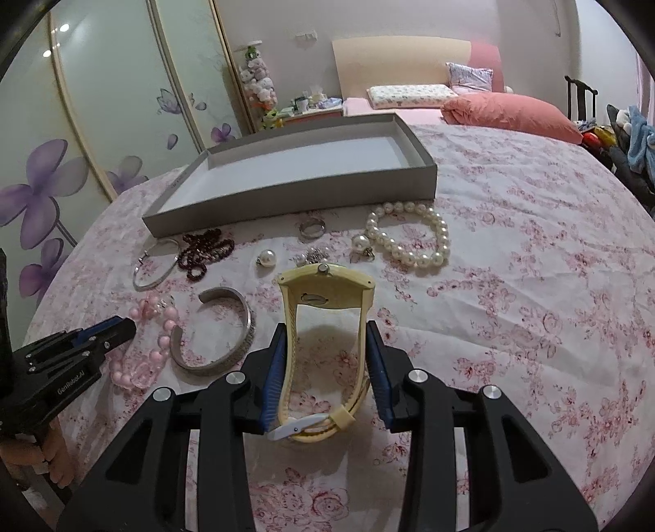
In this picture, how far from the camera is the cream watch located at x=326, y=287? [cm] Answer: 11.6 centimetres
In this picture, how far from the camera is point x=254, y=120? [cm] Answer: 190.1 centimetres
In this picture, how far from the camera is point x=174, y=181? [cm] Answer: 30.7 centimetres
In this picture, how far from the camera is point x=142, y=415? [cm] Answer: 4.8 centimetres
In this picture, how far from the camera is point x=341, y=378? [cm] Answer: 12.5 centimetres
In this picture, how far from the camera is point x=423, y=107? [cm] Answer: 139.7 centimetres
